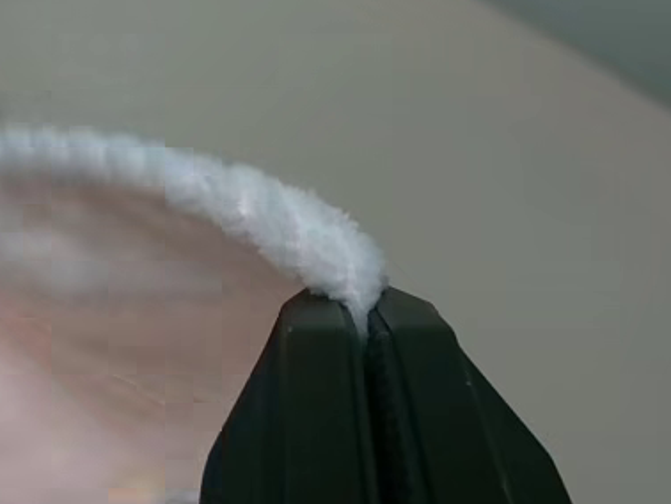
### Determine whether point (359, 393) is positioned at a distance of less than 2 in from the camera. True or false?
False

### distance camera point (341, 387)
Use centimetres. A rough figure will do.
7 cm

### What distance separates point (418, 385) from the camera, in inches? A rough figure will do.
3 in

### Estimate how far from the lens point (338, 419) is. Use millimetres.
67 mm

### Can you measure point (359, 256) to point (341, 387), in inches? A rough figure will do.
1 in

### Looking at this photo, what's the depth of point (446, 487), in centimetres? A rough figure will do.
6 cm

